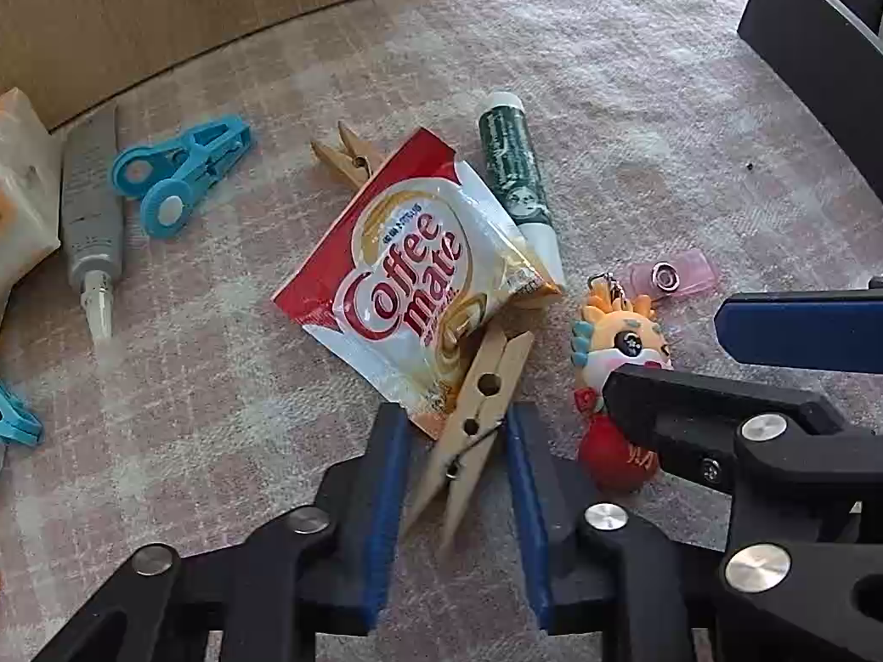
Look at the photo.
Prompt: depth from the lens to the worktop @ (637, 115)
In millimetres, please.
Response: ~176 millimetres

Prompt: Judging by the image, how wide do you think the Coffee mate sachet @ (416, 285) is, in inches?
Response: ~2.2 inches

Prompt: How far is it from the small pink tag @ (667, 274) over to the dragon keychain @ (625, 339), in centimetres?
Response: ~3.9 centimetres

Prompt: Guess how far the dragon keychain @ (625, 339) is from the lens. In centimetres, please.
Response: ~11.9 centimetres

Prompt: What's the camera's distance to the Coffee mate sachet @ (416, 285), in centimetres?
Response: ~12.8 centimetres

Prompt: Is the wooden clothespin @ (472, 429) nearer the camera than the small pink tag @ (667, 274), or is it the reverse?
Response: The wooden clothespin

